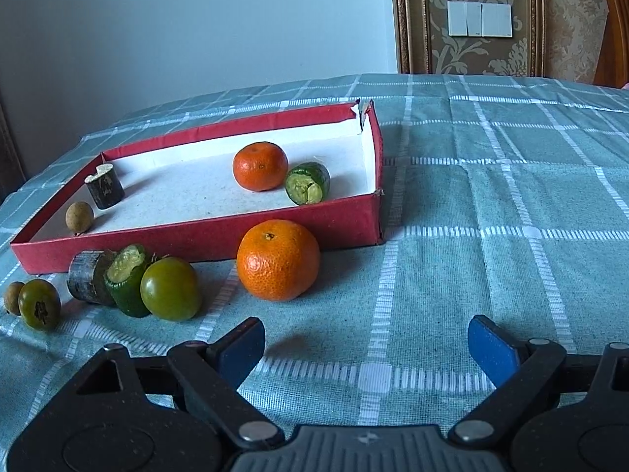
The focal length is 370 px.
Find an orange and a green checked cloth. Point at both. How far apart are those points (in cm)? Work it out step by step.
Orange: at (278, 254), depth ≈ 17.2 cm
Green checked cloth: at (549, 207), depth ≈ 24.0 cm
Difference in the image plane ≈ 17.4 cm
Depth difference = 24.0 - 17.2 = 6.8 cm
Total distance = √(difference in the image plane² + depth difference²) = √(17.4² + 6.8²) = 18.7 cm
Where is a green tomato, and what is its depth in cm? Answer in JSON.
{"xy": [169, 283], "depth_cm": 16.7}
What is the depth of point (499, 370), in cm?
10.3
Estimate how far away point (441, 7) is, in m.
0.74
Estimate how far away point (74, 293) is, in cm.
17.9
